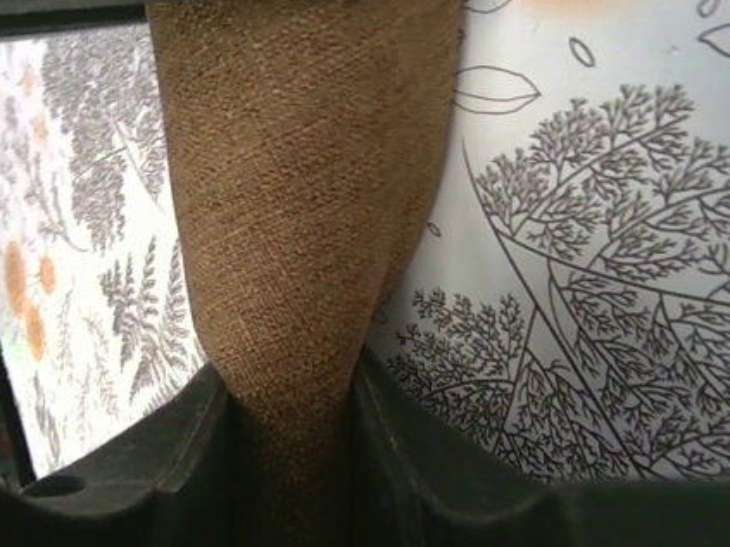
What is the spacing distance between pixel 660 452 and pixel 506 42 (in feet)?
0.24

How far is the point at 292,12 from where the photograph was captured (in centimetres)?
10.3

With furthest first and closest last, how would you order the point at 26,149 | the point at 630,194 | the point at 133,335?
1. the point at 26,149
2. the point at 133,335
3. the point at 630,194

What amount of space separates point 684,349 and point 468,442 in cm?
3.6

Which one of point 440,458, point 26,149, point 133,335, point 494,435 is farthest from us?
point 26,149

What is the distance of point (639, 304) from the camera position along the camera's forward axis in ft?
0.35

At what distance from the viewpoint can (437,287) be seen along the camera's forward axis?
0.14 meters

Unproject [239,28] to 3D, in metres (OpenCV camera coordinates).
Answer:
(-0.020, -0.038, 0.104)

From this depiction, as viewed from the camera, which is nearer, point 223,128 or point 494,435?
point 223,128

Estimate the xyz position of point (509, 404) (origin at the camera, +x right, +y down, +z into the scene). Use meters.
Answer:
(0.026, 0.024, 0.126)

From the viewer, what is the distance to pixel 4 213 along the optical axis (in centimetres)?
35.7

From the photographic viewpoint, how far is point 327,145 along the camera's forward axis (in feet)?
0.35

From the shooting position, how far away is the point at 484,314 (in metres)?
0.13

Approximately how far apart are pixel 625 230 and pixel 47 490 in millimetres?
89

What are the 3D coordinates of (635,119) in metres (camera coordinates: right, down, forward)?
(0.041, -0.023, 0.106)

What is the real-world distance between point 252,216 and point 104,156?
0.17 m

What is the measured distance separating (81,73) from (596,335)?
0.23 m

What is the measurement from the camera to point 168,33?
110 mm

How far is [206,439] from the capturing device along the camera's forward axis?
9.0 cm

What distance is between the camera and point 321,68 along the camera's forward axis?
105 millimetres

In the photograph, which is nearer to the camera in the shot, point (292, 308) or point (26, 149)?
point (292, 308)

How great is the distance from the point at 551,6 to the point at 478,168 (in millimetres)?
30
